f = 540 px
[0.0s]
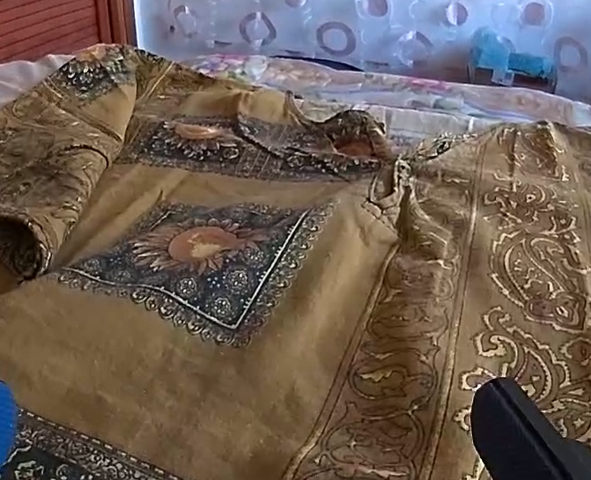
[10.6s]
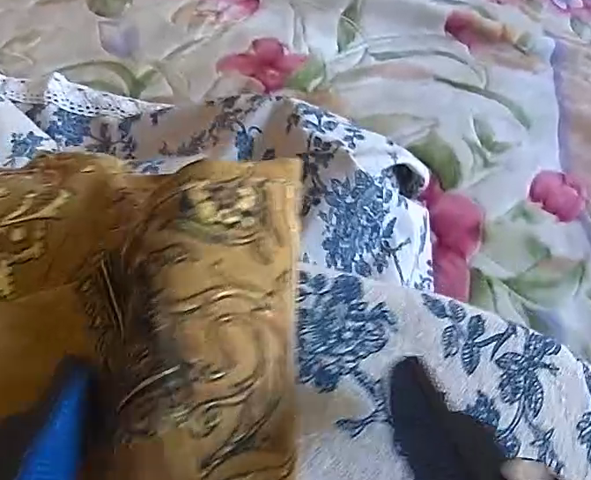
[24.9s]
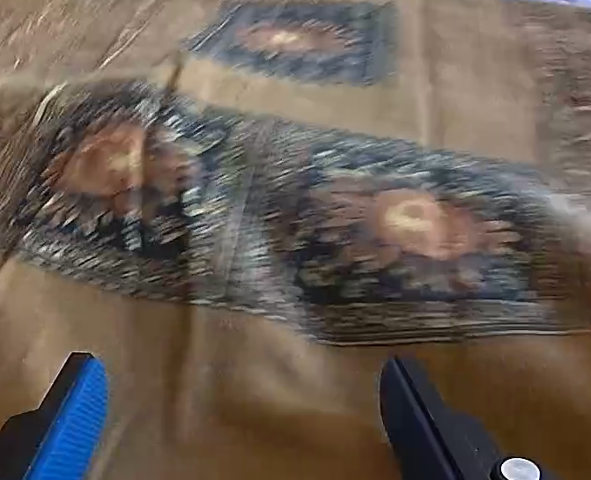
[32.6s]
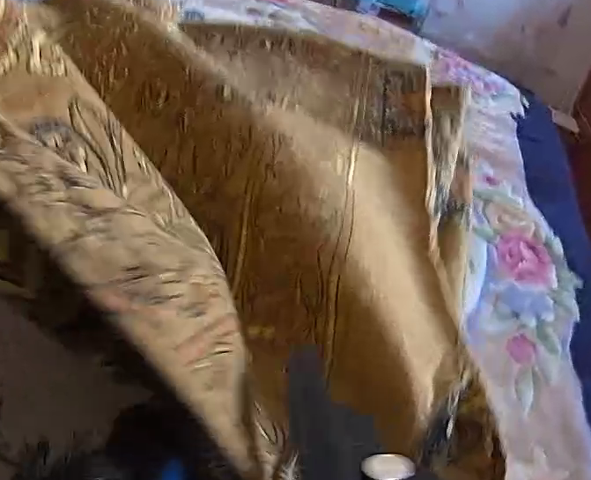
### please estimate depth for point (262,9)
It's roughly 1.248 m from the lens.

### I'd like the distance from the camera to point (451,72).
Its depth is about 1.300 m.

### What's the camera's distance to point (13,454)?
Around 0.136 m.

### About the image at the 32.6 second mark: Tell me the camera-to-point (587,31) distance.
I'd estimate 1.796 m.

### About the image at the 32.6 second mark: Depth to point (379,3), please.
That's 1.800 m.

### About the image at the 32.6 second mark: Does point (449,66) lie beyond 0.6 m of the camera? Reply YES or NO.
YES.

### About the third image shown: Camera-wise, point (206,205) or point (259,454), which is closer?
Looks like point (259,454).

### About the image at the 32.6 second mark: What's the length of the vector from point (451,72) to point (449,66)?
0.033 m or so.

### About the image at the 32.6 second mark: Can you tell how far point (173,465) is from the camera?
0.080 m, roughly.

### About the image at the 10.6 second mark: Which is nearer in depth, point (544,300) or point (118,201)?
Pretty sure it's point (118,201).

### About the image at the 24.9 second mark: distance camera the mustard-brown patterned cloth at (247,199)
That's 0.168 m.

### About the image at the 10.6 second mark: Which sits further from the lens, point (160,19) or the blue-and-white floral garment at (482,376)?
point (160,19)

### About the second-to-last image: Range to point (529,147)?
Maybe 0.193 m.

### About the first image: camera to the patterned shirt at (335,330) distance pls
About 0.211 m from the camera.

